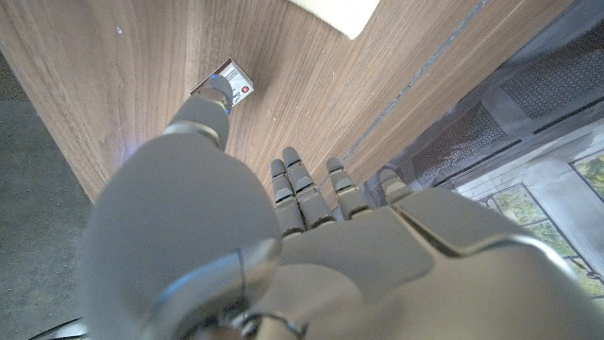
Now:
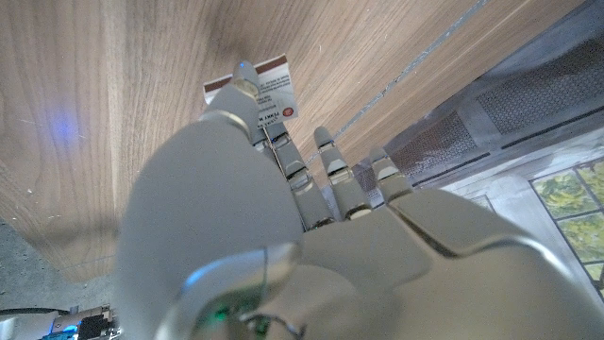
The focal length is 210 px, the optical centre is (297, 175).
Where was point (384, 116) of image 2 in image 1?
[404, 118]
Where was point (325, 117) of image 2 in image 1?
[345, 128]
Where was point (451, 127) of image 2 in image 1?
[477, 118]
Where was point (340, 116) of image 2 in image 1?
[359, 124]
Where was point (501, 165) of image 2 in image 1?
[535, 151]
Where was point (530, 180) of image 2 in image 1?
[571, 162]
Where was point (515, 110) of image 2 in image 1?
[544, 93]
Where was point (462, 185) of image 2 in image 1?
[496, 175]
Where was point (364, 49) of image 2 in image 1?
[373, 67]
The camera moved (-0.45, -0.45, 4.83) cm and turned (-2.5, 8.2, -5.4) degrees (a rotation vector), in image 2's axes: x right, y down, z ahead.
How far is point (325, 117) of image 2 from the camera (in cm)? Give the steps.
Same point in image 1: (345, 128)
Lens distortion: small
Without the rotation = (345, 128) rotated by (2.5, -8.2, 5.4) degrees = (319, 123)
Shift in x = 319 - 325 = -6 px, too small to triangulate
Estimated depth ≈ 35.7 cm
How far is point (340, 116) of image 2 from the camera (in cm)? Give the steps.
Same point in image 1: (359, 124)
Lens distortion: small
Without the rotation = (359, 124) rotated by (2.5, -8.2, 5.4) degrees = (333, 121)
Shift in x = 333 - 340 = -7 px, too small to triangulate
Estimated depth ≈ 37.5 cm
